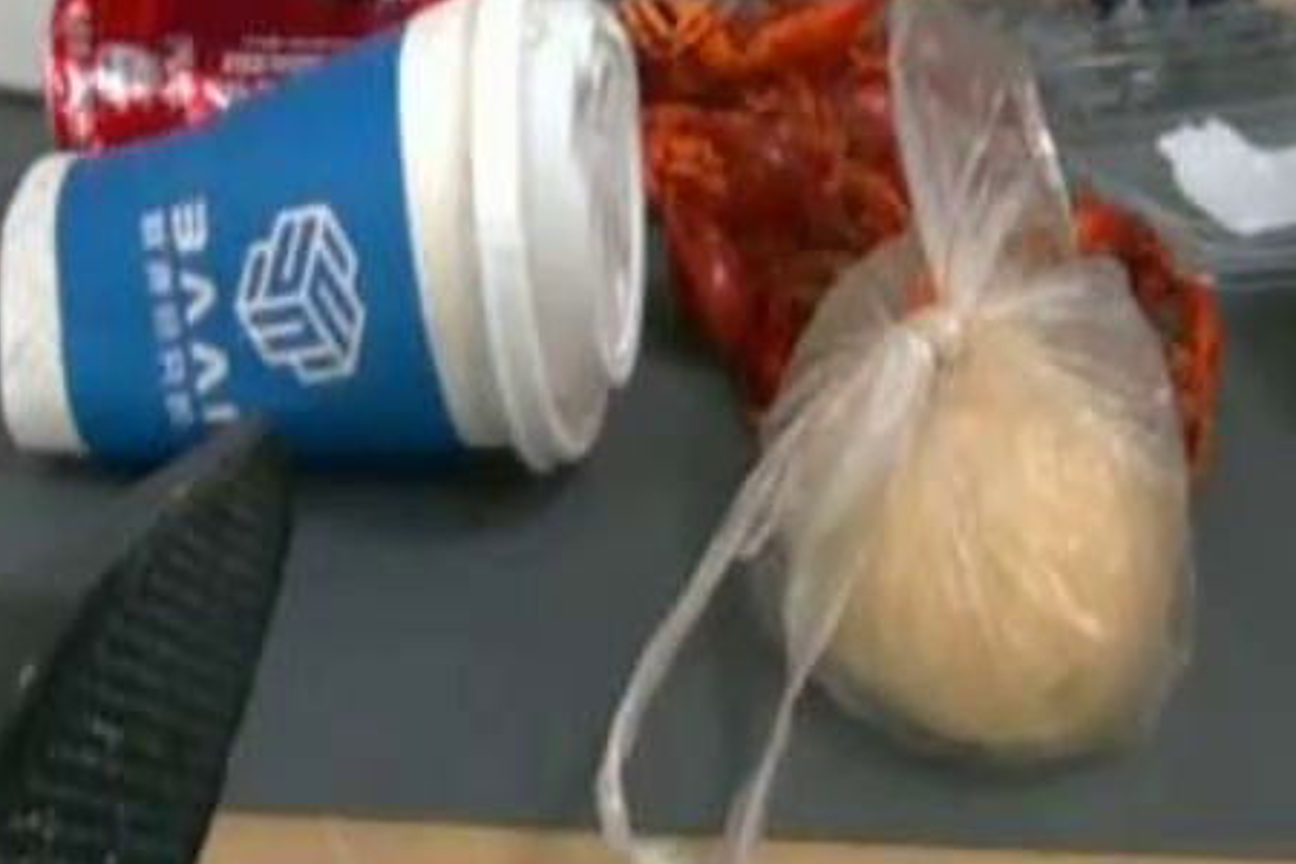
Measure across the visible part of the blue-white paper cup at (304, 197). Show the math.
True size ≈ 13.4 cm
Edges: (15, 197), (640, 197)
Size in pixels = 640 − 15 = 625 px
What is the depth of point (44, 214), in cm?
29.6
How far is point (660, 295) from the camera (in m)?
0.382
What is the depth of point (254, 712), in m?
0.258
